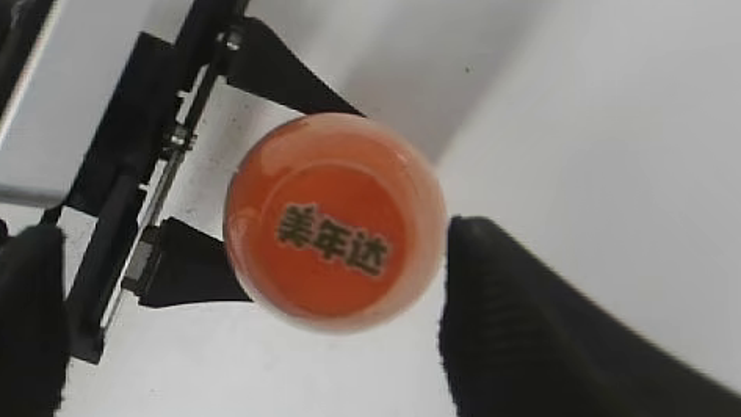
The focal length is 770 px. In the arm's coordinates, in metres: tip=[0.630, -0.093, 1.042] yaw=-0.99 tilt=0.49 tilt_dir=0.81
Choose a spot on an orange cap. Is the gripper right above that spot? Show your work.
Orange cap: at (336, 220)
Spot straight below the gripper: (275, 255)
Gap right in the picture ≈ 0.013 m
Gap up in the picture ≈ 0.007 m
Picture right, in the arm's axes = (cos(yaw), sin(yaw)) = (cos(-0.99), sin(-0.99)) = (0.549, -0.836)
Picture up, in the arm's axes = (-sin(yaw), cos(yaw)) = (0.836, 0.549)
Move = gap right × picture right + gap up × picture up = 0.013 × (0.549, -0.836) + 0.007 × (0.836, 0.549) = (0.013, -0.007) m
New position = tip + move = (0.630, -0.093) + (0.013, -0.007) = (0.643, -0.100) m
Length of the move = √(0.013² + (-0.007)²) = 0.015 m
Lined up (within 0.02 m)? 0.015 < 0.02, so yes
